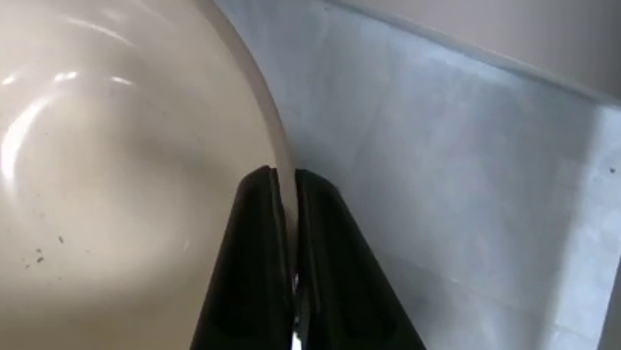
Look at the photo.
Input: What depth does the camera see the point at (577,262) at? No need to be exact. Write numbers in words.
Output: Sixty-five centimetres.
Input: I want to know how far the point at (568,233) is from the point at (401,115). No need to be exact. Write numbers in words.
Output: Twenty-five centimetres.
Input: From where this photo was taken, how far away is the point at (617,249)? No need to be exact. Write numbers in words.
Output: Sixty-four centimetres.
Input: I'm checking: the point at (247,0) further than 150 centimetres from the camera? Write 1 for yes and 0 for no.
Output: 0
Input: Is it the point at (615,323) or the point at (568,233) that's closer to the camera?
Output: The point at (615,323).
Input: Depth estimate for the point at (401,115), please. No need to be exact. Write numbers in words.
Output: Sixty-four centimetres.
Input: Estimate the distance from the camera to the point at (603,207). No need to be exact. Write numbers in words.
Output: Sixty-four centimetres.
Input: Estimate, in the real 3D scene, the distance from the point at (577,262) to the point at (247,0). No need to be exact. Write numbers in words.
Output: Fifty-two centimetres.
